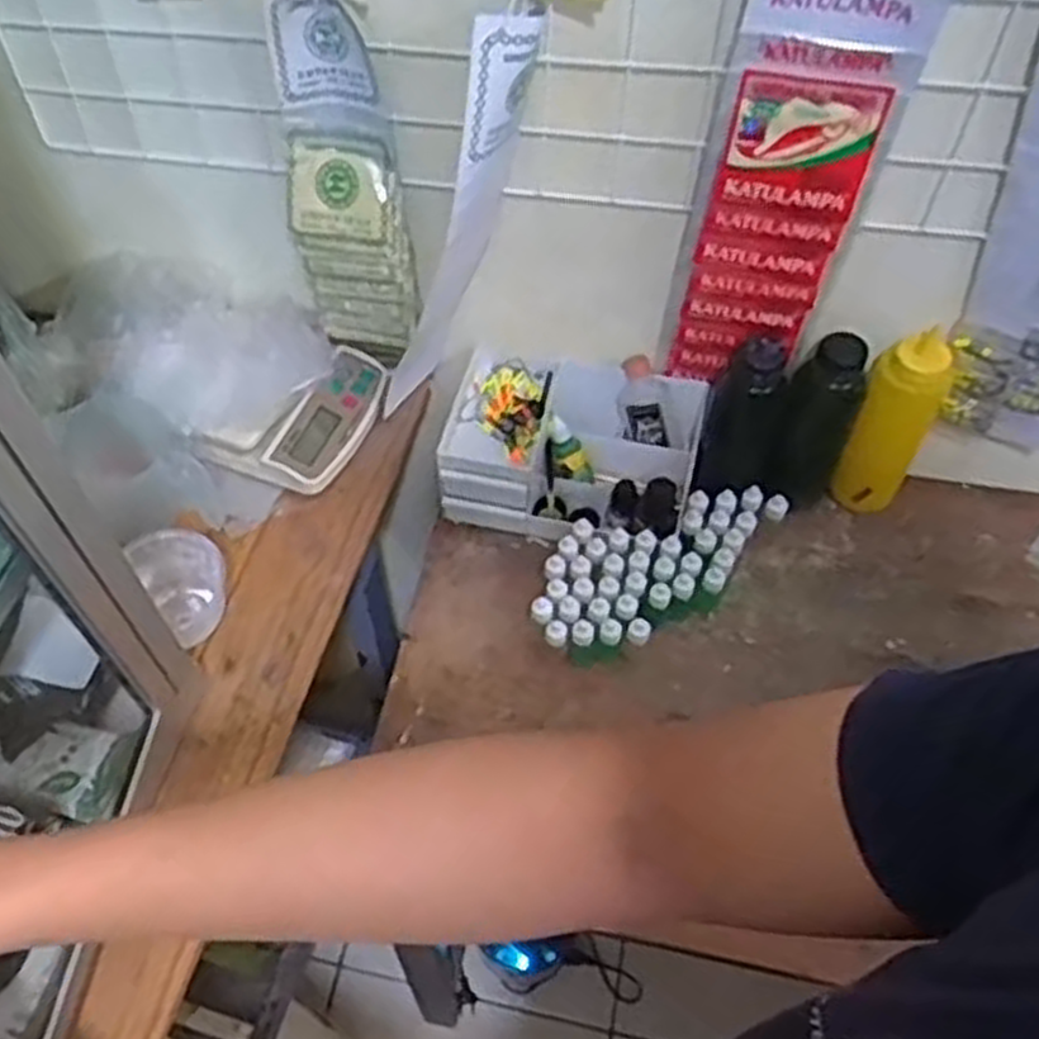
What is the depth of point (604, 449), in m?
0.900
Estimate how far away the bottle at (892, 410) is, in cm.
88.5
